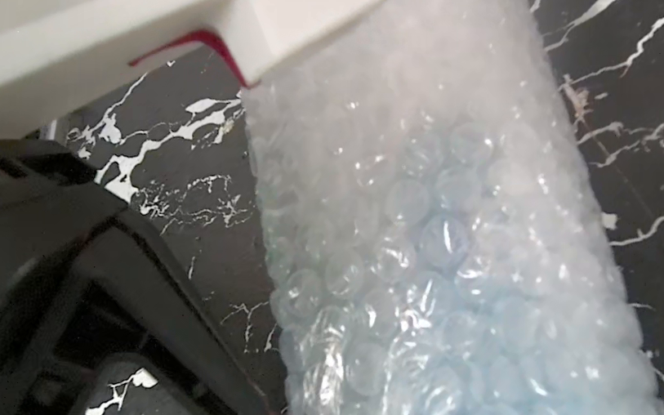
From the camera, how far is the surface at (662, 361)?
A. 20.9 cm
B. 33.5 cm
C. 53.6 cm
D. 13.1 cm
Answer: D
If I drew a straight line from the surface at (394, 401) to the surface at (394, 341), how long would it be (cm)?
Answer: 1.1 cm
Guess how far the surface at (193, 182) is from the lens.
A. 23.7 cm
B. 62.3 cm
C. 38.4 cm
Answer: A
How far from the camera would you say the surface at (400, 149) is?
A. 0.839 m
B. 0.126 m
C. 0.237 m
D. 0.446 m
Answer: B
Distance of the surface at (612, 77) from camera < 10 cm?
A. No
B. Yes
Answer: A
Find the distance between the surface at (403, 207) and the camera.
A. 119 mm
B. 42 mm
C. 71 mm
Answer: A
